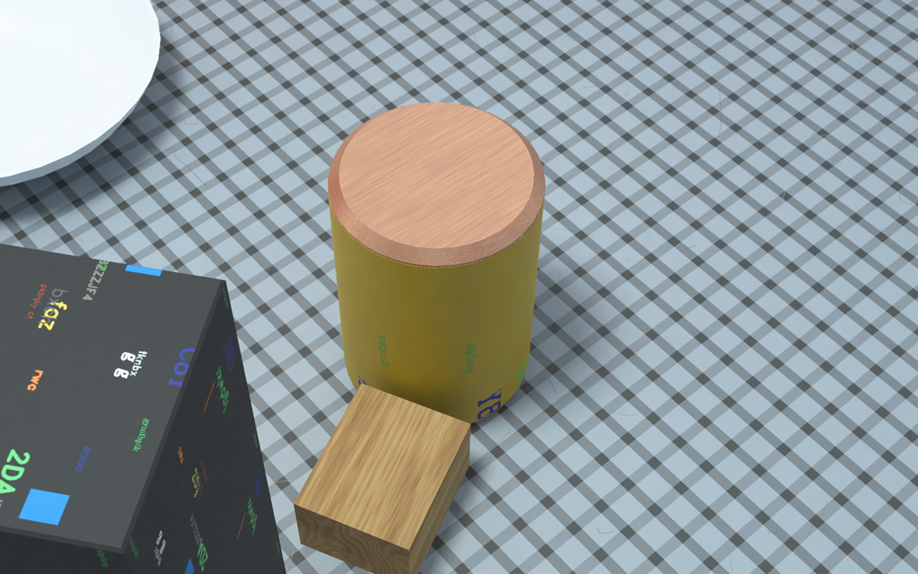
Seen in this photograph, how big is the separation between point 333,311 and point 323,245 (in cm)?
3.5

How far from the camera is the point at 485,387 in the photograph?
1.653 feet

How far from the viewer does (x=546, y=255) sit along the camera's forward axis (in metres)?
0.576

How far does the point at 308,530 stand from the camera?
0.481 meters

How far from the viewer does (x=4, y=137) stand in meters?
0.608

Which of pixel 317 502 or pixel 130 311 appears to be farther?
pixel 317 502

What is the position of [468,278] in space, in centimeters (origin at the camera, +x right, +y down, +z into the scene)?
(0.3, -0.3, 44.5)

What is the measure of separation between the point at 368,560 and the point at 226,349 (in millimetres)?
181

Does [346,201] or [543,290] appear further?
[543,290]

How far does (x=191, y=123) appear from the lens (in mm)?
620

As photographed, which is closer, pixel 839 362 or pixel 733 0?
pixel 839 362

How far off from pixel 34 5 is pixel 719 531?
15.80 inches

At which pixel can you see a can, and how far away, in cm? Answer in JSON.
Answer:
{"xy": [437, 255], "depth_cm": 43.7}

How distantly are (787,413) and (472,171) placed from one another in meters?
0.169

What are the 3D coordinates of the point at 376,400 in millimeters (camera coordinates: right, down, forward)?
(-30, 41, 495)

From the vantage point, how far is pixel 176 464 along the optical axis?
0.294 m

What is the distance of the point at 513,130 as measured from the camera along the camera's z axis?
0.469 m

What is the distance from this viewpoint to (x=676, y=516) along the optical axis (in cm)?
50.2
